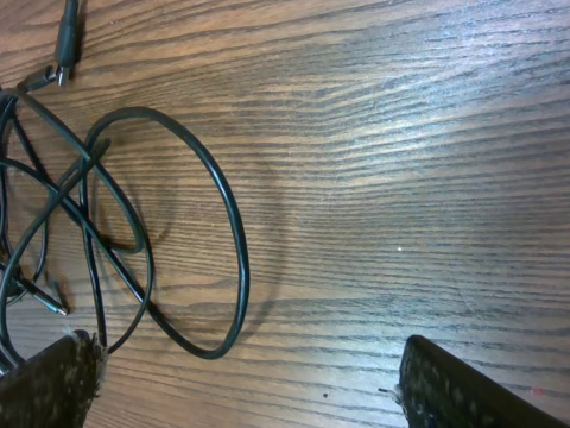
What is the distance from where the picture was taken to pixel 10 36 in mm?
245

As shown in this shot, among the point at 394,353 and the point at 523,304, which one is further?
the point at 394,353

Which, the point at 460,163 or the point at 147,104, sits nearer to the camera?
the point at 460,163

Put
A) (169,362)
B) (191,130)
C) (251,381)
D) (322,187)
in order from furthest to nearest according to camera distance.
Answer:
(169,362) → (251,381) → (191,130) → (322,187)

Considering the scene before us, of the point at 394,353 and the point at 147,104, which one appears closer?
the point at 394,353

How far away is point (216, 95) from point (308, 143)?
0.176 ft

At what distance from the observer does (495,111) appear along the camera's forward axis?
14.1 centimetres

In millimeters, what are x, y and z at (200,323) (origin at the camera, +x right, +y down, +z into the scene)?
(-51, 65, 227)

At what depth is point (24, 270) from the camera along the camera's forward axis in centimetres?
29.9

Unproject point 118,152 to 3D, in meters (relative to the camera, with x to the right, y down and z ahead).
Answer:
(-0.101, -0.037, 0.225)

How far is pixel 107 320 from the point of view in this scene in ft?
0.869

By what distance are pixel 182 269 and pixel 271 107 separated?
0.108 m

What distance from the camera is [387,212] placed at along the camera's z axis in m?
0.165

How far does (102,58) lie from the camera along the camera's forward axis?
214 mm

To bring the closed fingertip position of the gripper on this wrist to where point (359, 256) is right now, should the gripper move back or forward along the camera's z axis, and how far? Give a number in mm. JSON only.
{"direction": "forward", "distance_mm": 80}

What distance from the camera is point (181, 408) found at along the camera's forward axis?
0.251 metres

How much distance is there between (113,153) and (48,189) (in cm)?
7.2

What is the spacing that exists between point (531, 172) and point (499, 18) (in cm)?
5.4

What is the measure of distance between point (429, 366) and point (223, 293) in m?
0.146

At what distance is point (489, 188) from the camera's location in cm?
14.8

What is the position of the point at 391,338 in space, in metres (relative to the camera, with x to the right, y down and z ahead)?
(0.047, 0.056, 0.177)

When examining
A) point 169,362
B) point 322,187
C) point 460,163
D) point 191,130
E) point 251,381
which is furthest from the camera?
point 169,362

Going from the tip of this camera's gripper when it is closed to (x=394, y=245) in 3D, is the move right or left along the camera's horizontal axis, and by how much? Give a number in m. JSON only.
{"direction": "right", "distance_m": 0.054}

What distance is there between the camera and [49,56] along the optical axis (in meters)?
0.233

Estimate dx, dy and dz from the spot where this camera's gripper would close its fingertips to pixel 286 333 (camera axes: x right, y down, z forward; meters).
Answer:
(0.008, 0.028, 0.106)

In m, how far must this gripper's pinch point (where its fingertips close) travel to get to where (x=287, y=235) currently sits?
0.097
